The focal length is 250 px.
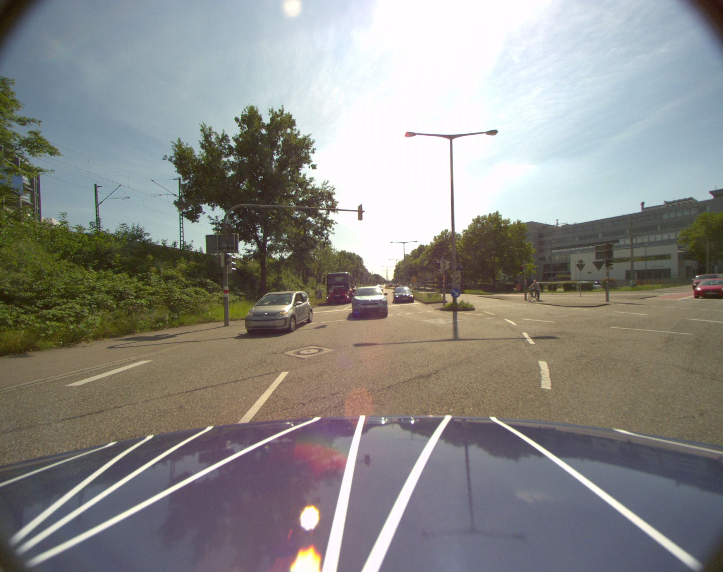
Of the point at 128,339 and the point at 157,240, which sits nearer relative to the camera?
the point at 128,339

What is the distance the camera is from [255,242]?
30.3 meters

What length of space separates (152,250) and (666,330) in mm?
26207

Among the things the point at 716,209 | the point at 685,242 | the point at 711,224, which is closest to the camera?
the point at 711,224

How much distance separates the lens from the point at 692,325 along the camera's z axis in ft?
29.1

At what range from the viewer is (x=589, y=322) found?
9.87 meters

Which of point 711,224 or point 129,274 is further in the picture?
point 711,224

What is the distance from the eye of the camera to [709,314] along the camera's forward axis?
37.4 feet

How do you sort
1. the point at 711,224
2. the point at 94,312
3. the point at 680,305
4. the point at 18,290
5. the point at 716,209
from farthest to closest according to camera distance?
the point at 716,209, the point at 711,224, the point at 680,305, the point at 94,312, the point at 18,290

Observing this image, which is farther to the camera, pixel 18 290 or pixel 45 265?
pixel 45 265

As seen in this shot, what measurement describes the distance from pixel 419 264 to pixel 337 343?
6177cm

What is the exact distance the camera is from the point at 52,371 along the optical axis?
18.5ft

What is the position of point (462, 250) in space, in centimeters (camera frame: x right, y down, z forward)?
(1958, -757, 5021)

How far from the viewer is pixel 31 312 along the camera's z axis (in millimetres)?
7544

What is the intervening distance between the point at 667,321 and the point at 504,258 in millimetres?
40174

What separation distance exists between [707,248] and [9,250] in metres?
115

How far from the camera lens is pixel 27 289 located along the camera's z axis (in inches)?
302

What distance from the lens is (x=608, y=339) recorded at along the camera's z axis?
6975mm

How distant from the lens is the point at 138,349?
7571 mm

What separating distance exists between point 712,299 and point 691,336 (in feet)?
68.4

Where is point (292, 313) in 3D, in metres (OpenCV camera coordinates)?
(-2.56, 0.88, 9.20)

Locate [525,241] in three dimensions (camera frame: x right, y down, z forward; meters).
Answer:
(30.80, -8.90, 48.19)

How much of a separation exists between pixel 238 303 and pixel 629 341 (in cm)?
1880
